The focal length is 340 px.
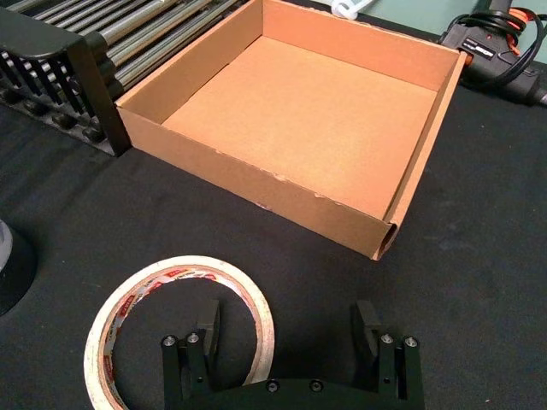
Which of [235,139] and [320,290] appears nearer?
[320,290]

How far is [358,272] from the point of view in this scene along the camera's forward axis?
20.0 centimetres

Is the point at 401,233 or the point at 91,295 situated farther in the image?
the point at 401,233

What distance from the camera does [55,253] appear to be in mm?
204

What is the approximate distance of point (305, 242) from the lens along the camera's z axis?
0.211 meters

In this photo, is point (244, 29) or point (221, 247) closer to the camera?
point (221, 247)

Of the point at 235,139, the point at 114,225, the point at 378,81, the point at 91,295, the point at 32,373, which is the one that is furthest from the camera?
the point at 378,81

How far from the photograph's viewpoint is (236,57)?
32.9cm

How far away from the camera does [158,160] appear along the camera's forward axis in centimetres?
25.0

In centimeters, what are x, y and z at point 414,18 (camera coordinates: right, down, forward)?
(15.4, -21.2, 36.9)

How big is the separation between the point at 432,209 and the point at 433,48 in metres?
0.151

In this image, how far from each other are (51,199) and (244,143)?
14.0 cm

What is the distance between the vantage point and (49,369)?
16.6cm

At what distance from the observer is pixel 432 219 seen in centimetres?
22.4

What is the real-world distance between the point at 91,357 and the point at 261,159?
0.529 feet

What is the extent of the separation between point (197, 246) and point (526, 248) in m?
0.209

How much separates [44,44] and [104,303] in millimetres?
143

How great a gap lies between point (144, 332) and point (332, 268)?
0.363 ft

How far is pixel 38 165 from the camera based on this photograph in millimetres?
245

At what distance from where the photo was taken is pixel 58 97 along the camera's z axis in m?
0.246

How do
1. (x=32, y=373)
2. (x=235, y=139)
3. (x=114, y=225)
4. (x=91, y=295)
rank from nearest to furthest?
1. (x=32, y=373)
2. (x=91, y=295)
3. (x=114, y=225)
4. (x=235, y=139)

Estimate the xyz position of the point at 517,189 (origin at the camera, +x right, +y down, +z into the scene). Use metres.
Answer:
(0.175, -0.015, 0.241)

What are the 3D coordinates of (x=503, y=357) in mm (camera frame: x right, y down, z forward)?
(119, 77, 174)
